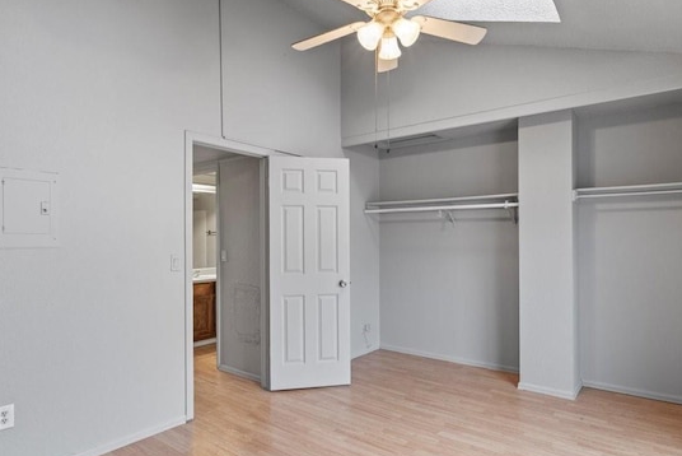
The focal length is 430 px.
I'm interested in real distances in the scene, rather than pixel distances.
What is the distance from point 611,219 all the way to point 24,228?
14.1ft

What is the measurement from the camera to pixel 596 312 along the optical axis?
12.1 feet

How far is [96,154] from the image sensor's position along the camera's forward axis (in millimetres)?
2846

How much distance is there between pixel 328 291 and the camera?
4.00m

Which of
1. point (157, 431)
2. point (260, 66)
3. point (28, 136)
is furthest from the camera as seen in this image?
point (260, 66)

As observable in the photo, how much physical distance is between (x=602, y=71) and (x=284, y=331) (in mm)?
3373

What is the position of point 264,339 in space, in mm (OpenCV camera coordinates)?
(-710, 1036, 3992)

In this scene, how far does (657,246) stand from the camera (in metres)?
3.40

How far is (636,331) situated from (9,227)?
4563 millimetres

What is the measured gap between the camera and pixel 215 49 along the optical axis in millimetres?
3545

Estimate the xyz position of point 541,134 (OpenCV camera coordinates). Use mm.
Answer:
(1742, -811, 3638)

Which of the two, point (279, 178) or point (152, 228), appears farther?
point (279, 178)

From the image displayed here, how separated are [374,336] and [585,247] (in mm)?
2532

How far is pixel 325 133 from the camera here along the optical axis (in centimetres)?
459

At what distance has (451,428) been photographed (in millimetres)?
2973

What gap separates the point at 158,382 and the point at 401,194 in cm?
317

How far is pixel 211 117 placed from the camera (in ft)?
11.5

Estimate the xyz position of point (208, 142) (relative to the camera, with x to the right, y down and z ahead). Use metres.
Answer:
(-1.06, -0.68, 3.48)

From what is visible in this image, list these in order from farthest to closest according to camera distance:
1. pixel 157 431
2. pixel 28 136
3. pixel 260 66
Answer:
pixel 260 66
pixel 157 431
pixel 28 136

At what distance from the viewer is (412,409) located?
333 centimetres

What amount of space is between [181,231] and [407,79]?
261 cm

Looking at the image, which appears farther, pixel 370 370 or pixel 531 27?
pixel 370 370

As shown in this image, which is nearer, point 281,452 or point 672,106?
point 281,452
